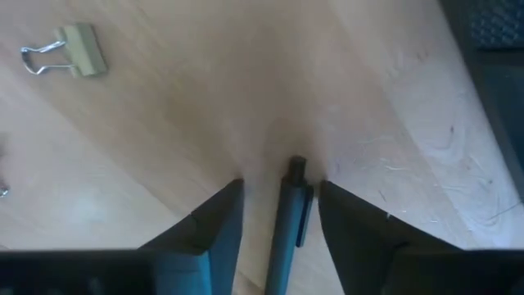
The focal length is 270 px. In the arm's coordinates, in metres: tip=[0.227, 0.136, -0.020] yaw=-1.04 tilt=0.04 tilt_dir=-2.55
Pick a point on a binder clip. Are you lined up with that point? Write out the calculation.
Binder clip: at (70, 50)
Spot straight below the gripper: (287, 192)
Gap right in the picture ≈ -0.065 m
Gap up in the picture ≈ 0.055 m
Picture right, in the arm's axes = (cos(yaw), sin(yaw)) = (cos(-1.04), sin(-1.04)) = (0.506, -0.862)
Picture up, in the arm's axes = (-sin(yaw), cos(yaw)) = (0.862, 0.506)
Move = gap right * picture right + gap up * picture up = -0.065 * (0.506, -0.862) + 0.055 * (0.862, 0.506) = (0.015, 0.084) m
Target = tip + move = (0.227, 0.136) + (0.015, 0.084) = (0.242, 0.220) m
Distance to move = sqrt(0.015^2 + 0.084^2) = 0.085 m
Lined up (within 0.02 m)? 0.085 >= 0.02, so no
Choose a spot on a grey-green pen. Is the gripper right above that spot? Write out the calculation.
Grey-green pen: at (288, 225)
Spot straight below the gripper: (287, 192)
Gap right in the picture ≈ -0.001 m
Gap up in the picture ≈ -0.005 m
Picture right, in the arm's axes = (cos(yaw), sin(yaw)) = (cos(-1.04), sin(-1.04)) = (0.506, -0.862)
Picture up, in the arm's axes = (-sin(yaw), cos(yaw)) = (0.862, 0.506)
Move = gap right * picture right + gap up * picture up = -0.001 * (0.506, -0.862) + (-0.005) * (0.862, 0.506) = (-0.005, -0.002) m
Target = tip + move = (0.227, 0.136) + (-0.005, -0.002) = (0.222, 0.134) m
Distance to move = sqrt((-0.005)^2 + (-0.002)^2) = 0.005 m
Lined up (within 0.02 m)? 0.005 < 0.02, so yes
